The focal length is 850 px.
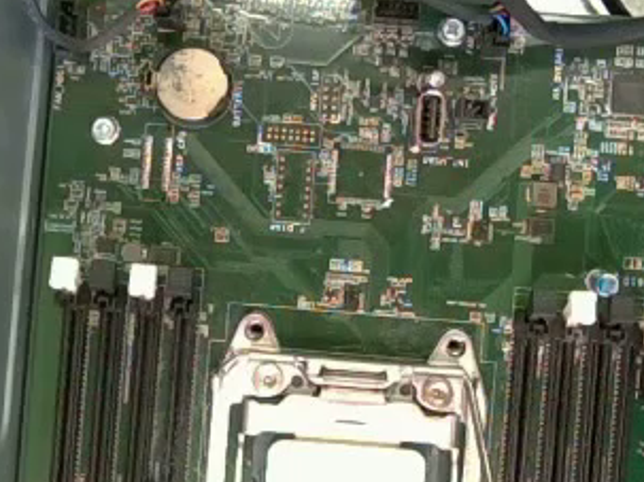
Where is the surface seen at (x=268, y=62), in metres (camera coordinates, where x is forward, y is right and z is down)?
(0.237, -0.015, -0.050)

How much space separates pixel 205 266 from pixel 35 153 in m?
0.056

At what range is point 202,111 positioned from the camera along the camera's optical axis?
231 mm

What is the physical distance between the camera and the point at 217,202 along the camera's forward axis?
237mm

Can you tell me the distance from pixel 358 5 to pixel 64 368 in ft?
0.428

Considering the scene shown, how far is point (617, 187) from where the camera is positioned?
23.9 cm

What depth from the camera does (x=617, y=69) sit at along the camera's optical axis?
0.239m

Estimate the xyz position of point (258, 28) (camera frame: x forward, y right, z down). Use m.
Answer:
(0.237, -0.018, -0.060)

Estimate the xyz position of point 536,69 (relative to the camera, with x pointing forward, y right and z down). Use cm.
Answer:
(23.9, 6.1, -4.9)

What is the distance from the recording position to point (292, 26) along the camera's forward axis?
23.7 centimetres

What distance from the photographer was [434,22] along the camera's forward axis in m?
0.238

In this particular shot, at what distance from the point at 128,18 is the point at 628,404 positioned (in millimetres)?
169

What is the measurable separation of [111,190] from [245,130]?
4.1cm

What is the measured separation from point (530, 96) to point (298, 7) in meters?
0.070

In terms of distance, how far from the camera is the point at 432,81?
0.226m

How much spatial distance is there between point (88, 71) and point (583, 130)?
0.141m

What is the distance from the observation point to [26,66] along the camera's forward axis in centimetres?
22.2

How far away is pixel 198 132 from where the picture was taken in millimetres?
237
